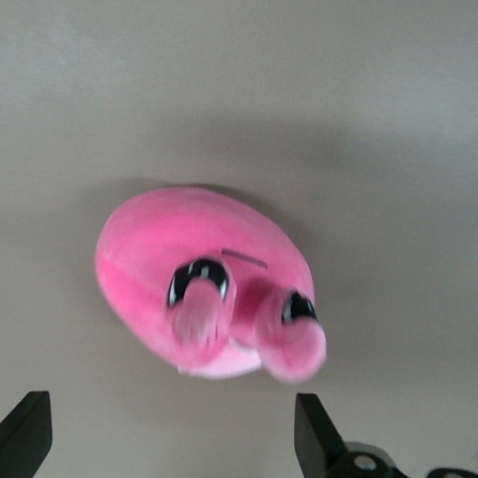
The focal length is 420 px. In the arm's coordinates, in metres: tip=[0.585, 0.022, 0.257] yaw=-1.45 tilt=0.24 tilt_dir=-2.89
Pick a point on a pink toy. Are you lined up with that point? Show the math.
Pink toy: at (209, 282)
Where the gripper would land: (177, 298)
Offset right in the picture ~ 0.021 m
Offset up in the picture ~ 0.012 m
Picture right, in the arm's axes = (cos(yaw), sin(yaw)) = (cos(-1.45), sin(-1.45)) = (0.121, -0.993)
Picture up, in the arm's axes = (-sin(yaw), cos(yaw)) = (0.993, 0.121)
Move = offset right * picture right + offset up * picture up = 0.021 * (0.121, -0.993) + 0.012 * (0.993, 0.121) = (0.014, -0.019) m
Target = tip + move = (0.585, 0.022) + (0.014, -0.019) = (0.599, 0.003) m
Length of the move = sqrt(0.014**2 + (-0.019)**2) = 0.024 m
Lined up (within 0.02 m)? 0.024 >= 0.02, so no
